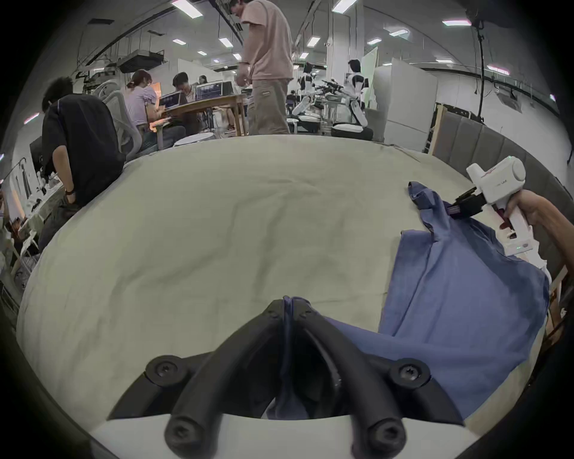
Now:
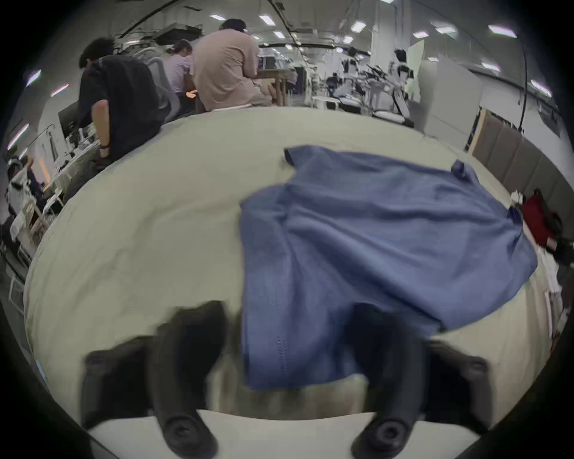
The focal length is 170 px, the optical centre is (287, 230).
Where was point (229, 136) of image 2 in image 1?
[186, 181]
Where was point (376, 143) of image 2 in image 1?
[332, 169]
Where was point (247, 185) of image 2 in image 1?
[203, 245]
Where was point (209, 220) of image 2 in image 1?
[172, 288]
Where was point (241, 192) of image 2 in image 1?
[197, 255]
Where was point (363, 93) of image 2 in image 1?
[322, 107]
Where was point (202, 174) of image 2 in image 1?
[161, 233]
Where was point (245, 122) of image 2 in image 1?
[202, 160]
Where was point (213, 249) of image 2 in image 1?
[180, 320]
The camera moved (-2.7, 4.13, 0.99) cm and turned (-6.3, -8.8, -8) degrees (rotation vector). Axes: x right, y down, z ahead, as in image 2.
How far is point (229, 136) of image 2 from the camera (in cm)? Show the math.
Same point in image 1: (186, 181)
Lens distortion: too large to triangulate
Estimated depth ≈ 36.7 cm
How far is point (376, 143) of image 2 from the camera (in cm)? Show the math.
Same point in image 1: (332, 169)
Lens distortion: too large to triangulate
Estimated depth ≈ 35.5 cm
